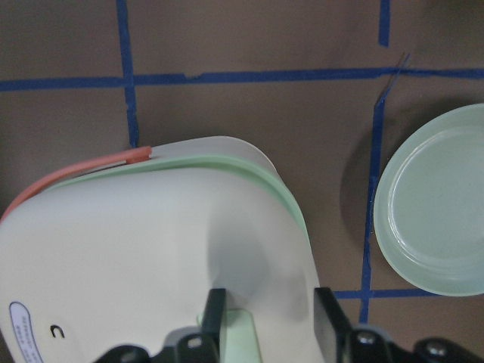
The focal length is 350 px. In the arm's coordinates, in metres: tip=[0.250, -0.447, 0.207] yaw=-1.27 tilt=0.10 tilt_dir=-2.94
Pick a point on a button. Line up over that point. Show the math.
Button: at (240, 338)
Going straight down, the gripper lands at: (269, 303)
Offset right in the image ≈ -0.015 m
Offset up in the image ≈ -0.014 m
Image right, in the arm's axes = (cos(yaw), sin(yaw)) = (cos(-1.27), sin(-1.27)) = (0.296, -0.955)
Image up, in the arm's axes = (-sin(yaw), cos(yaw)) = (0.955, 0.296)
Move = offset right × image right + offset up × image up = -0.015 × (0.296, -0.955) + (-0.014) × (0.955, 0.296) = (-0.018, 0.010) m
New position = tip + move = (0.250, -0.447) + (-0.018, 0.010) = (0.232, -0.437) m
Distance to move = √((-0.018)² + 0.010²) = 0.021 m
Lined up already (within 0.02 m)? 0.021 ≥ 0.02, so no
